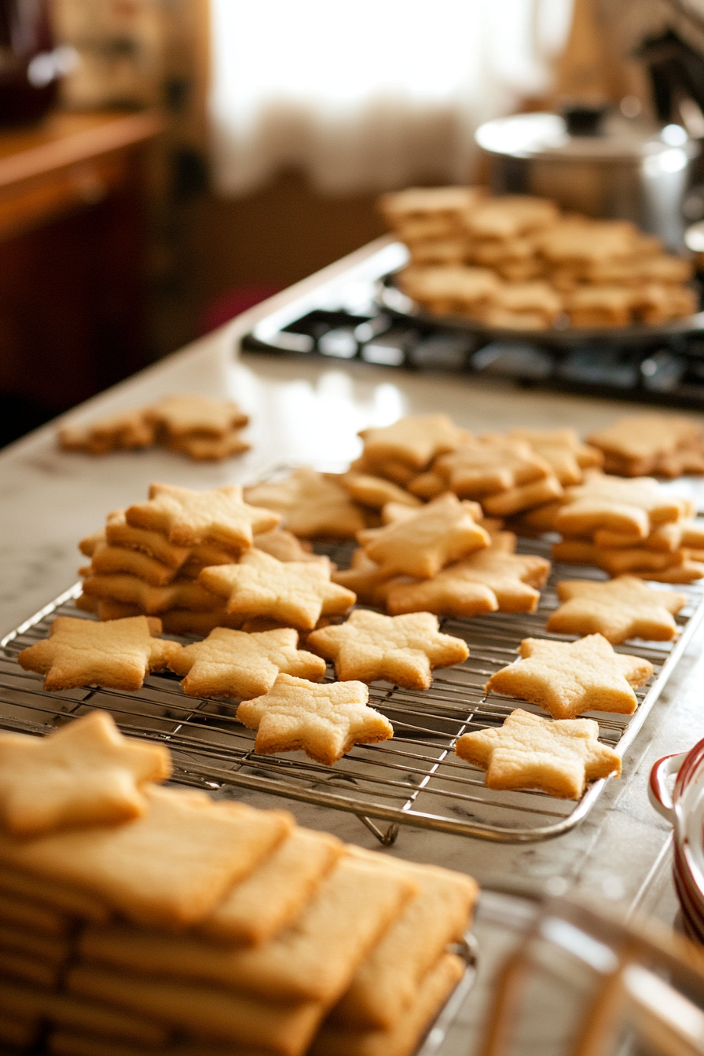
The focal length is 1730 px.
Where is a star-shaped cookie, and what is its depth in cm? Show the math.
Location: (572, 677)
Opposite edges: (492, 675), (646, 679)
Apparent span = sqrt((646 - 492)**2 + (679 - 675)**2) = 154 px
Physical span ~ 7.0 cm
Distance = focal length * physical span / apparent span = 1730 * 7.0 / 154 = 78.6 cm
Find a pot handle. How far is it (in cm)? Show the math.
Location: (660, 785)
Opposite edges: (658, 813), (669, 755)
Apparent span = sqrt((669 - 658)**2 + (813 - 755)**2) = 59 px
Physical span ~ 2.4 cm
Distance = focal length * physical span / apparent span = 1730 * 2.4 / 59 = 70.4 cm
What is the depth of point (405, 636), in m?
0.818
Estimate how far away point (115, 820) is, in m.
0.608
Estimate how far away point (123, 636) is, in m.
0.812
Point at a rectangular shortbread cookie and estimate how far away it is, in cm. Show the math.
Location: (286, 954)
Opposite edges: (83, 957), (412, 893)
Apparent span = sqrt((412 - 83)**2 + (957 - 893)**2) = 335 px
Physical span ~ 11.2 cm
Distance = focal length * physical span / apparent span = 1730 * 11.2 / 335 = 57.8 cm
